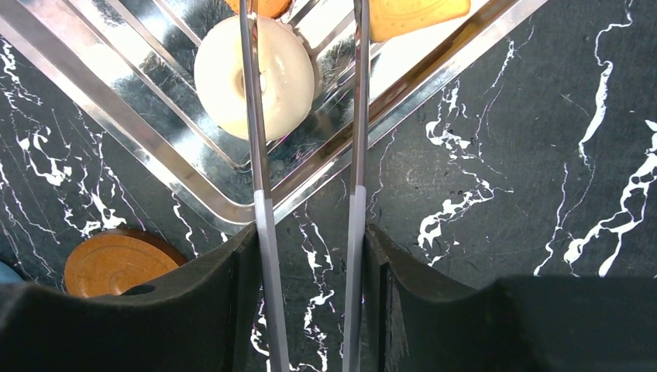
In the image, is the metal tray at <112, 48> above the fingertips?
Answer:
Yes
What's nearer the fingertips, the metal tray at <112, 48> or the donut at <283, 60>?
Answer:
The donut
